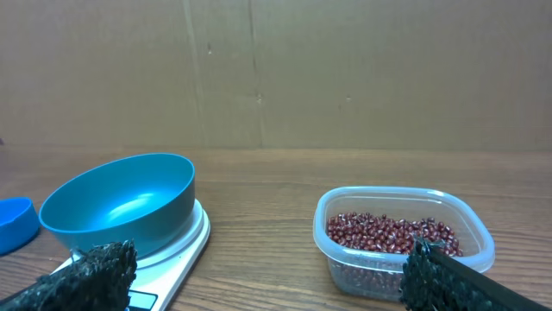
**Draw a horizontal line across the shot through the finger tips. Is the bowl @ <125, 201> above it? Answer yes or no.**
Yes.

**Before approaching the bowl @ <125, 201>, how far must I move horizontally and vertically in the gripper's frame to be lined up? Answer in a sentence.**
The sideways and vertical offset from the gripper's axis to the bowl @ <125, 201> is 0.212 m left and 0.154 m down.

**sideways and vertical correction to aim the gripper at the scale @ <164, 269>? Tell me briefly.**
0.124 m left and 0.177 m down in the tool frame.

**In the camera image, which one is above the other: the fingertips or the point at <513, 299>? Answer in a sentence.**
The fingertips appear above the point at <513, 299> in the camera image.

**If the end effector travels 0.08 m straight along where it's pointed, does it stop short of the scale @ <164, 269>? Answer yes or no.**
Yes

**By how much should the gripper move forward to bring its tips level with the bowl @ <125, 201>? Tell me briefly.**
0.258 m forward.

